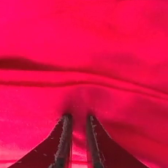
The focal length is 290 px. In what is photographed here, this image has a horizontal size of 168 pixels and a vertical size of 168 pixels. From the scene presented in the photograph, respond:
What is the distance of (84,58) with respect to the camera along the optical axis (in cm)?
14.2

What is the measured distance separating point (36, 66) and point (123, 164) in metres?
0.08

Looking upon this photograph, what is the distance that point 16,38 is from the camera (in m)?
0.14

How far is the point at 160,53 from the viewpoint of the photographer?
139mm

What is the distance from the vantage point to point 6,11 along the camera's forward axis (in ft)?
0.45

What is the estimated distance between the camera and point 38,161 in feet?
0.29

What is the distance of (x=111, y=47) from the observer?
0.457ft

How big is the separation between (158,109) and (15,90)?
7.5 centimetres

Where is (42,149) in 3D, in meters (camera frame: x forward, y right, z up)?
(0.099, -0.014, -0.023)

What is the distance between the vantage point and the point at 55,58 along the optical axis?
14.3 cm

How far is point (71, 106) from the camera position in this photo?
152 millimetres

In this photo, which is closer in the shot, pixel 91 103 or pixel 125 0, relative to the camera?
pixel 125 0

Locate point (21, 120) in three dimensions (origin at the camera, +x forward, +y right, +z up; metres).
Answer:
(0.154, -0.034, -0.019)

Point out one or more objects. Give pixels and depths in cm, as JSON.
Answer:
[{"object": "red cloth", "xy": [64, 2], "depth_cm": 13.3}]

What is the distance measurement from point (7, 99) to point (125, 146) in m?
0.07

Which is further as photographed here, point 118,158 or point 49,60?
point 49,60

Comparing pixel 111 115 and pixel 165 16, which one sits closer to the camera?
pixel 165 16

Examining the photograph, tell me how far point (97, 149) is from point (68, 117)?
47mm
